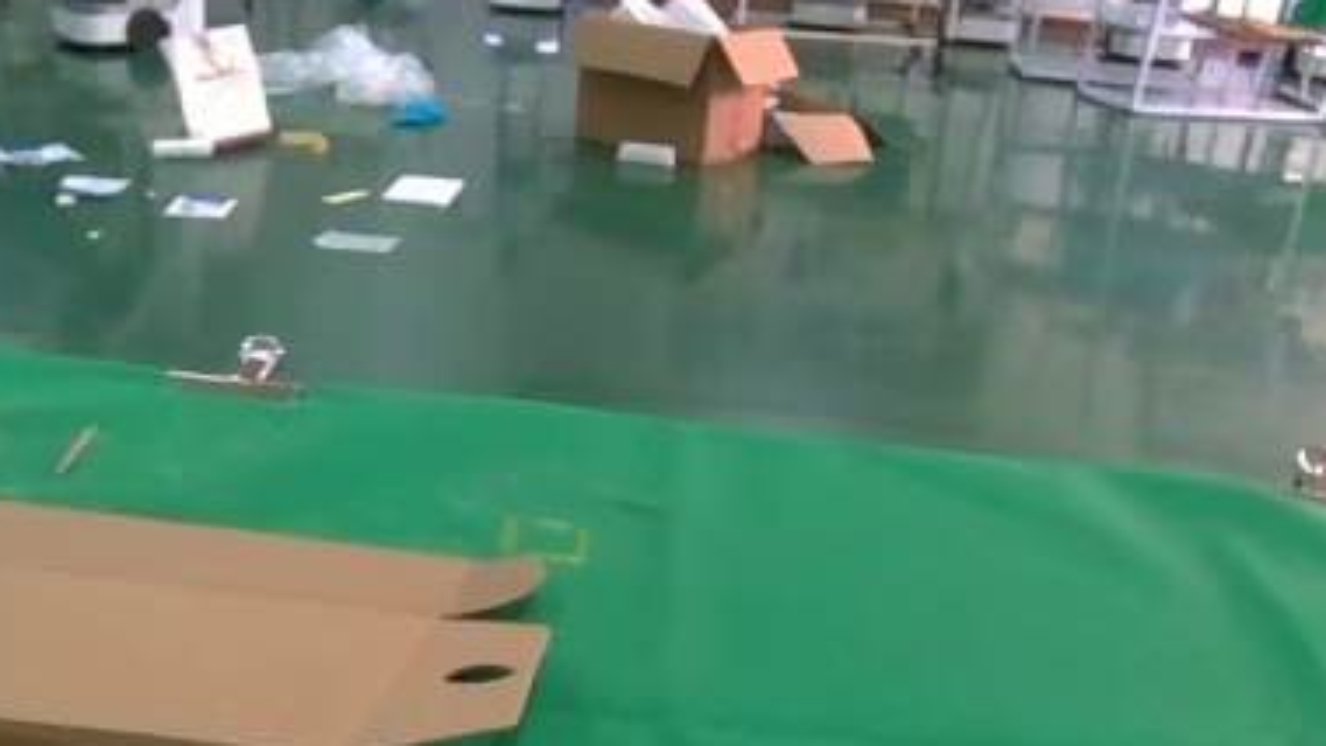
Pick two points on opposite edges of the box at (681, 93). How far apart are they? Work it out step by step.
Physical size ≈ 58.5 cm
Opposite edges: (579, 83), (763, 101)
Apparent size = √((763 − 579)² + (101 − 83)²) = 185 px
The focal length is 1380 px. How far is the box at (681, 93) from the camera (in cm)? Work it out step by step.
Distance = focal length × physical size ÷ apparent size = 1380 × 58.5 ÷ 185 = 436.4 cm
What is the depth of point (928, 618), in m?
0.591
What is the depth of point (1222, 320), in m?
3.340
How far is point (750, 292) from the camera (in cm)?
334.9
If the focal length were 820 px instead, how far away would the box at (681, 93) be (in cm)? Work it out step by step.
Distance = focal length × physical size ÷ apparent size = 820 × 58.5 ÷ 185 = 259.3 cm
